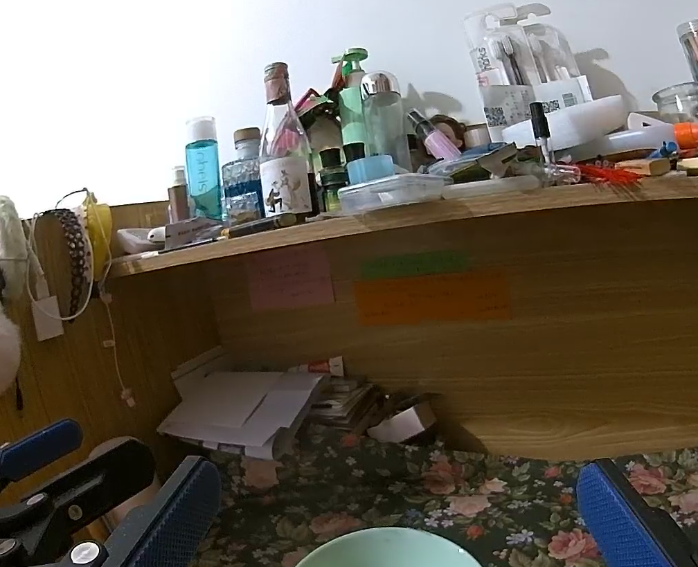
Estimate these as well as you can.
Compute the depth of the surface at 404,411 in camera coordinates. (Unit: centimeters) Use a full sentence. From where the picture was taken, the surface at 404,411 is about 50.3 cm away.
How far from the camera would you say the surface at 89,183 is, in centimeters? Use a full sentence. From the lens, the surface at 89,183 is about 82.4 cm away.
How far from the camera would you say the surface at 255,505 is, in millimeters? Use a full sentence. From the lens, the surface at 255,505 is about 500 mm away.
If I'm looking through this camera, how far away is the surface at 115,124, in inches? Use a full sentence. The z-distance from the camera to the surface at 115,124 is 29.9 in.
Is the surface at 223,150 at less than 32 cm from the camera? No.
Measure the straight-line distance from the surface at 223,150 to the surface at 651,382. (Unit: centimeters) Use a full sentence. The real-world distance between the surface at 223,150 and the surface at 651,382 is approximately 69.7 cm.
